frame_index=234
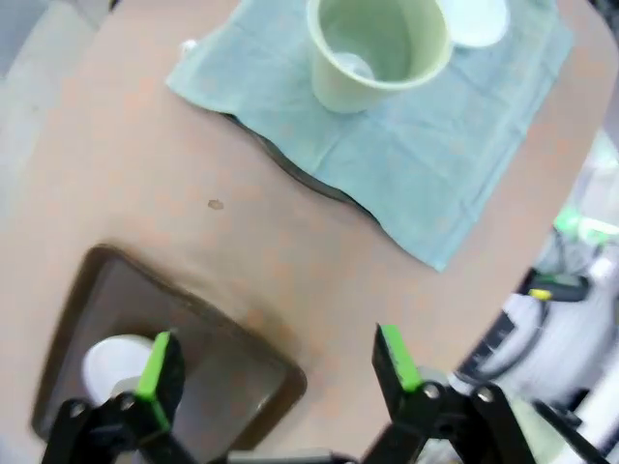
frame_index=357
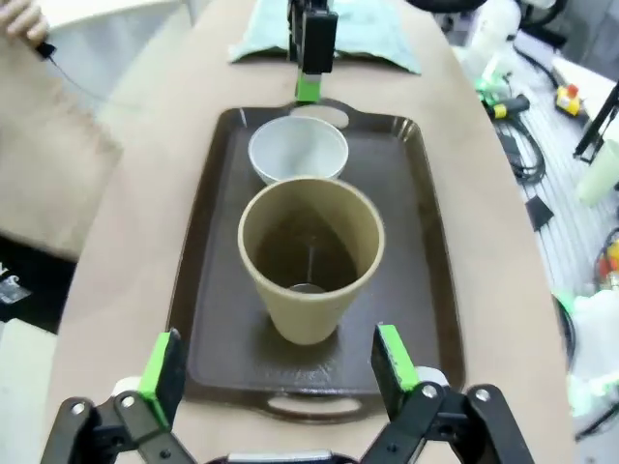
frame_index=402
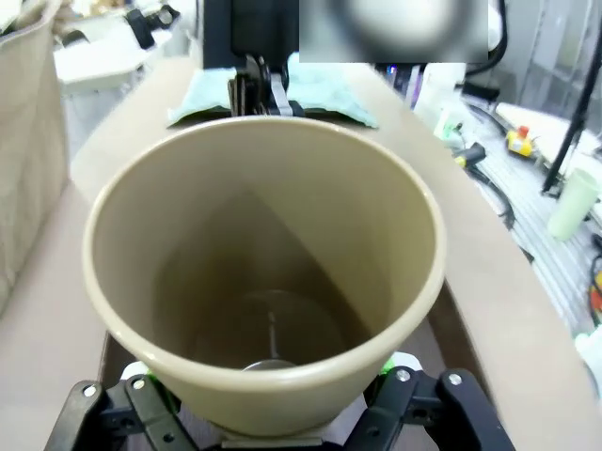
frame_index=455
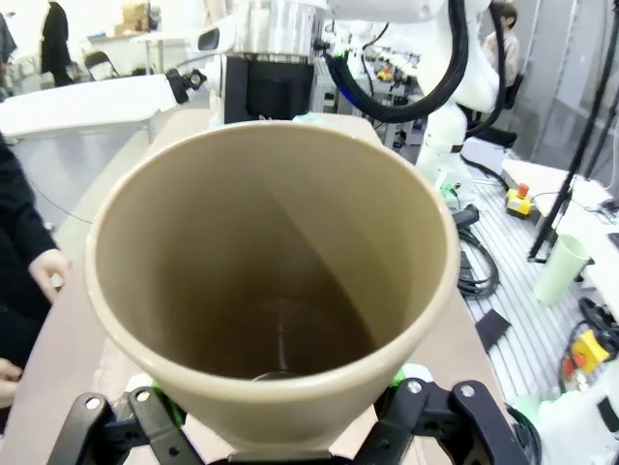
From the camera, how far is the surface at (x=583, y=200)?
approx. 982 mm

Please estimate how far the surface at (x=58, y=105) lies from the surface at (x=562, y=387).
approx. 1783 mm

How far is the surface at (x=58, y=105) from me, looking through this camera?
approx. 1113 mm

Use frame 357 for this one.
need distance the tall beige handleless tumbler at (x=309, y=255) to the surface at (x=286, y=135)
approx. 187 mm

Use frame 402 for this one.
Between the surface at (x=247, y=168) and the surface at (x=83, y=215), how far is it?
approx. 328 mm

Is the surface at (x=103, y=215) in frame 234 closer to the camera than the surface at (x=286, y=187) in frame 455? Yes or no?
no

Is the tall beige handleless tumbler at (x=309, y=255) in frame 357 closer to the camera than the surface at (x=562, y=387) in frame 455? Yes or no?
yes

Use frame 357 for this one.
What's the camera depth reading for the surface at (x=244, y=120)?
approx. 483 mm

